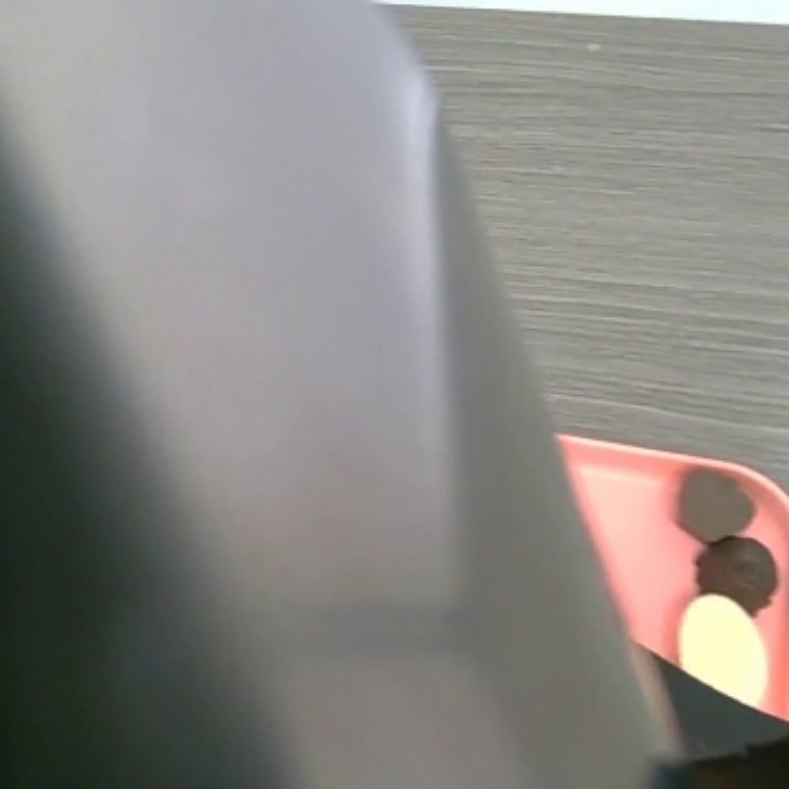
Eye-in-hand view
Tell me the sideways distance I'd have to cover to line up with the pink tray at (629,488). In inches, please. Positive means right. 3.3
how much further does the gripper need to advance to be level with the pink tray at (629,488)
In inches, please. 4.7
